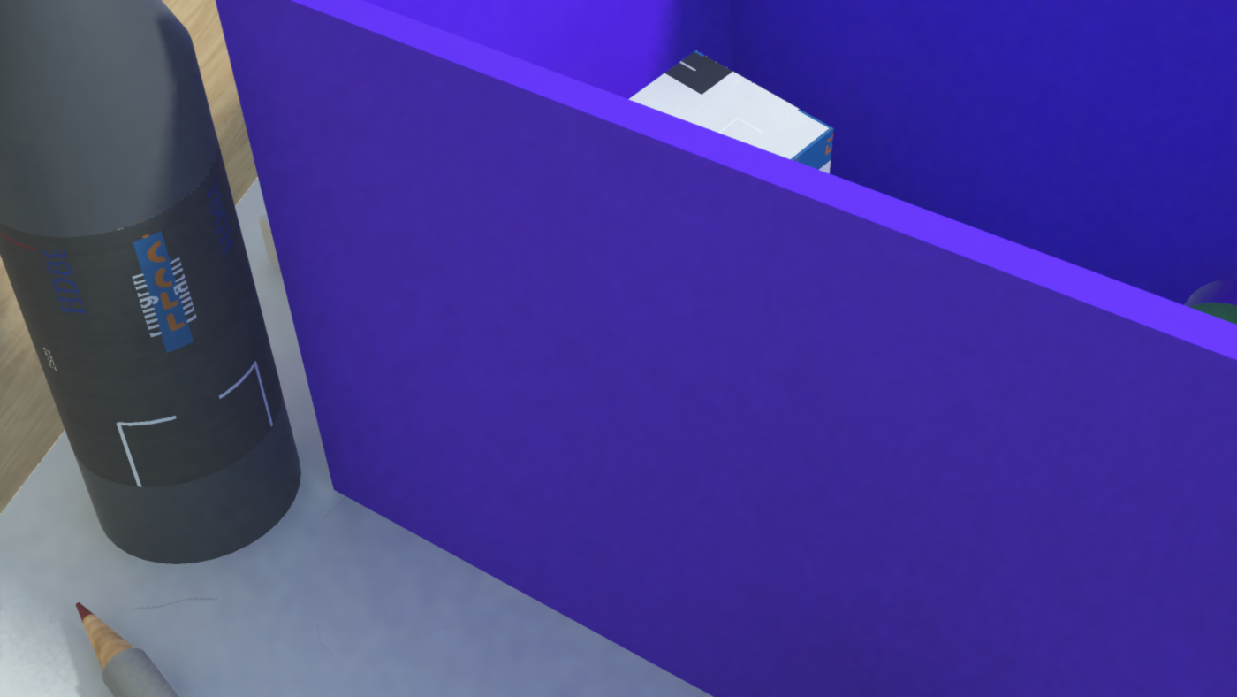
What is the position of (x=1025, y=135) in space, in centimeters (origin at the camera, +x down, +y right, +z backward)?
(-8.2, 15.7, -72.5)

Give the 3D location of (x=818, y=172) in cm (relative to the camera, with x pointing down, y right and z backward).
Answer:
(-4.3, 4.9, -45.6)

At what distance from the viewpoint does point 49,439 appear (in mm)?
1172

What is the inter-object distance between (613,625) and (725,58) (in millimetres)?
276

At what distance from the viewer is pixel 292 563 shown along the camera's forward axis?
2.193 ft

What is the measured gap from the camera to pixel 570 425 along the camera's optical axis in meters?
0.571

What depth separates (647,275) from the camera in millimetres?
505

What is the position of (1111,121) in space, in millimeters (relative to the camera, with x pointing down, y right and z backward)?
(-84, 183, -696)

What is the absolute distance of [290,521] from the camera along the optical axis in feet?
2.243

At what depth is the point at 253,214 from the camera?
82.2 cm

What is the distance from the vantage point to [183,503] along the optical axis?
2.138 feet

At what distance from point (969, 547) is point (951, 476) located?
0.079ft

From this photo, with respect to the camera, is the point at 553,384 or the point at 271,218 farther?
the point at 271,218

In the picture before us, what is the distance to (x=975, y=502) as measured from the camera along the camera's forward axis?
0.477m

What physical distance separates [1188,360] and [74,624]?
0.410m

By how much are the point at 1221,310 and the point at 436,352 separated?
0.903ft

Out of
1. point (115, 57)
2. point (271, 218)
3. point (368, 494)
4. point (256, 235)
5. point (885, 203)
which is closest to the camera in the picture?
point (885, 203)

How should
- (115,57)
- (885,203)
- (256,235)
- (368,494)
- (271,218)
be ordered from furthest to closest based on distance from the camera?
(256,235) > (368,494) > (271,218) > (115,57) > (885,203)

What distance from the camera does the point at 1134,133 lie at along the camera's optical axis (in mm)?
693

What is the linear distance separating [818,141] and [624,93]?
109 mm

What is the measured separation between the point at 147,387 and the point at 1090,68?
0.355 metres

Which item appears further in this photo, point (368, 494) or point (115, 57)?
point (368, 494)
